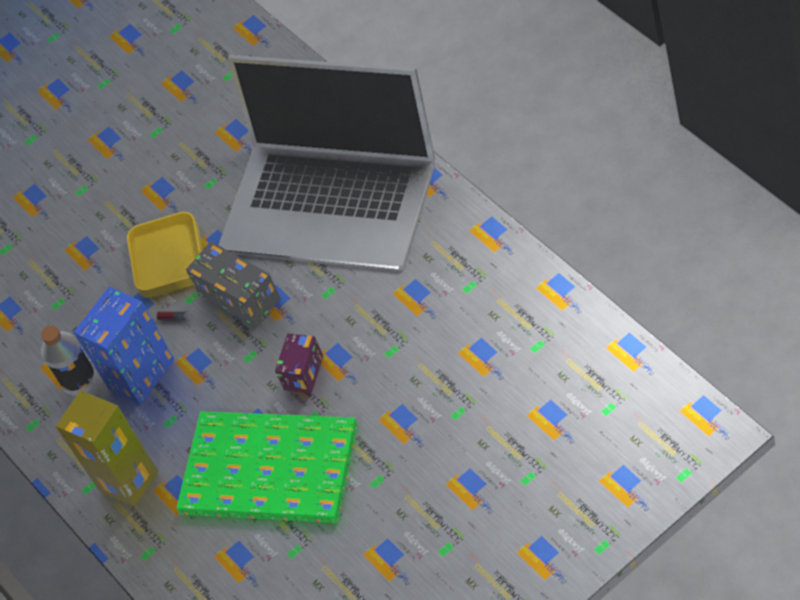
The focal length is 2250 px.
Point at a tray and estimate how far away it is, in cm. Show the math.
Pixel: (163, 253)
Opposite edges: (131, 264), (201, 244)
Apparent size = √((201 − 131)² + (264 − 244)²) = 73 px
Actual size ≈ 12.5 cm
Distance = focal length × actual size / apparent size = 2250 × 12.5 / 73 = 385.3 cm
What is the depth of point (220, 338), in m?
3.71
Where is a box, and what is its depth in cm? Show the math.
Pixel: (233, 284)
Opposite edges: (193, 260), (273, 306)
Apparent size = √((273 − 193)² + (306 − 260)²) = 92 px
Actual size ≈ 15.3 cm
Distance = focal length × actual size / apparent size = 2250 × 15.3 / 92 = 374.2 cm
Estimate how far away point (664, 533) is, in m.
3.34
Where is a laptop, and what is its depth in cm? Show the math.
Pixel: (330, 162)
Opposite edges: (320, 262), (335, 63)
Apparent size = √((335 − 320)² + (262 − 63)²) = 200 px
Actual size ≈ 32.9 cm
Distance = focal length × actual size / apparent size = 2250 × 32.9 / 200 = 370.1 cm
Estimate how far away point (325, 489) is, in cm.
347.9
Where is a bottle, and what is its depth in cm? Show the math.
Pixel: (67, 361)
Opposite edges: (50, 369), (82, 349)
Apparent size = √((82 − 50)² + (369 − 349)²) = 38 px
Actual size ≈ 6.1 cm
Distance = focal length × actual size / apparent size = 2250 × 6.1 / 38 = 361.2 cm
